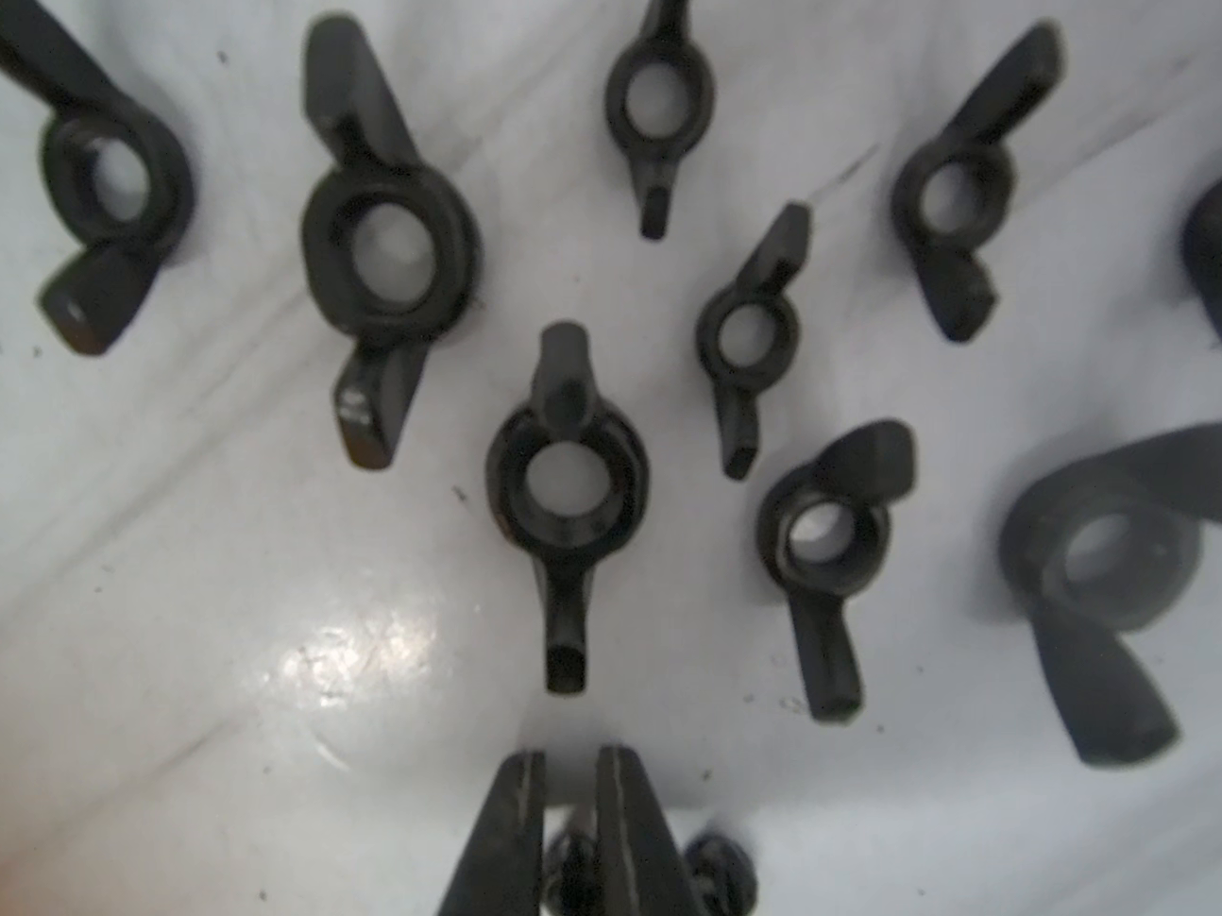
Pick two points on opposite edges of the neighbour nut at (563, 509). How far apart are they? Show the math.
Actual span ≈ 1.9 cm
Edge pixels: (501, 529), (648, 482)
Apparent span = √((648 − 501)² + (529 − 482)²) = 154 px
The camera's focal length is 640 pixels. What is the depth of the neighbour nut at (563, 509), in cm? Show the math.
Distance = focal length × actual span ÷ apparent span = 640 × 1.9 ÷ 154 = 7.9 cm
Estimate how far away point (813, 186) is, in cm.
7.4
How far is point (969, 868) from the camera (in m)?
0.097
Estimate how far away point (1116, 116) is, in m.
0.070
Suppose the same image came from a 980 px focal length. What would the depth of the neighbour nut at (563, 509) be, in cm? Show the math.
Distance = focal length × actual span ÷ apparent span = 980 × 1.9 ÷ 154 = 12.1 cm
